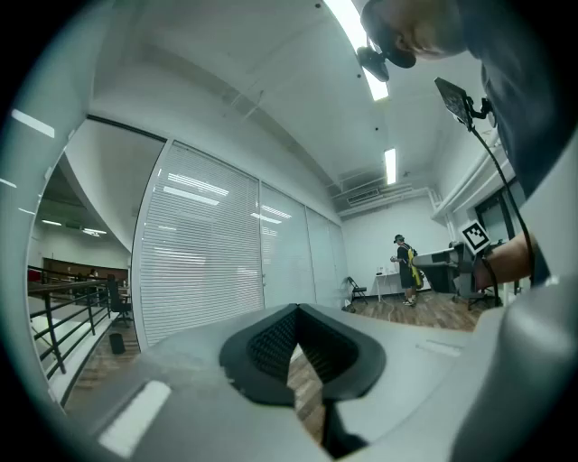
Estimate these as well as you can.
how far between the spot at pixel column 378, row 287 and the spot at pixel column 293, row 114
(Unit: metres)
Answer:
4.68
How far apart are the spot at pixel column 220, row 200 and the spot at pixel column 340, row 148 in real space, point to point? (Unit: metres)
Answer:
2.57
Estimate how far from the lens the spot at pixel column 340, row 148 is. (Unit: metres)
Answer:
2.52
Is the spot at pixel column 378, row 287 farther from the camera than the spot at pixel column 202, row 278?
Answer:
yes
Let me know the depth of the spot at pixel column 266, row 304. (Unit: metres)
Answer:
1.43
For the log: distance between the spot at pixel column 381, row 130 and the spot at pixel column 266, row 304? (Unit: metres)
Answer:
3.50
